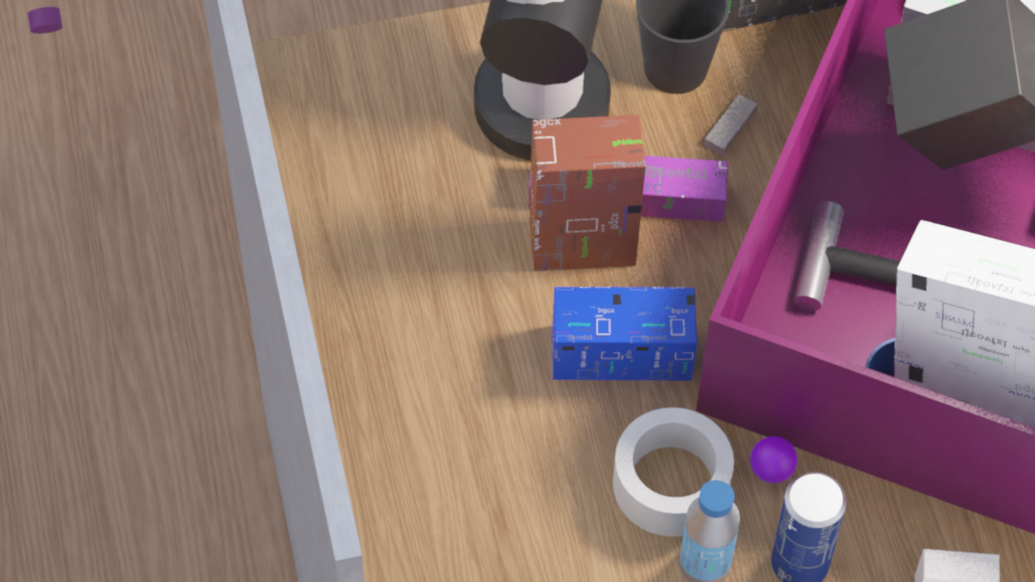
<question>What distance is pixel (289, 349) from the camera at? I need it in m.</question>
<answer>That's 2.08 m.</answer>
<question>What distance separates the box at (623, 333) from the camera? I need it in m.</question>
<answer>The camera is 2.42 m from the box at (623, 333).</answer>
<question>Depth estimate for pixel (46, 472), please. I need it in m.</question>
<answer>It's 3.30 m away.</answer>
